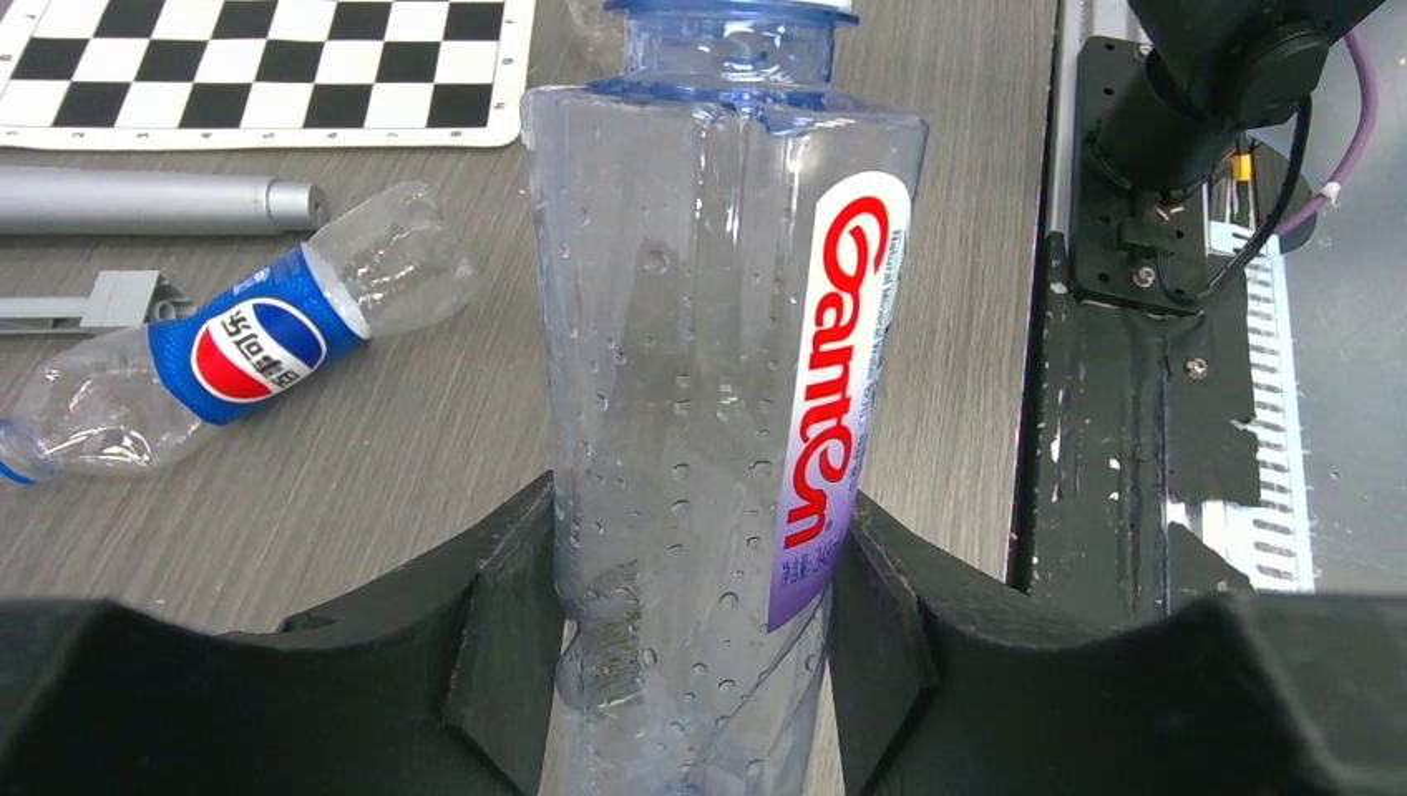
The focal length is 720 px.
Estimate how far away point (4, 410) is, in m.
0.350
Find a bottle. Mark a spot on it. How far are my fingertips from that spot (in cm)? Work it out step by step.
Where the fingertips would meet: at (688, 488), depth ≈ 14.9 cm
Bottle: at (725, 174), depth ≈ 8.1 cm
Forward = object depth − fingertip depth = 8.1 − 14.9 = -6.8 cm
Right of the fingertips ≈ 0.6 cm
Down from the fingertips ≈ -4.4 cm
Total distance = √(forward² + right² + down²) = √((-6.8)² + 0.6² + (-4.4)²) = 8.1 cm
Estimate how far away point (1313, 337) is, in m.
0.378
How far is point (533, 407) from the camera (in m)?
0.357
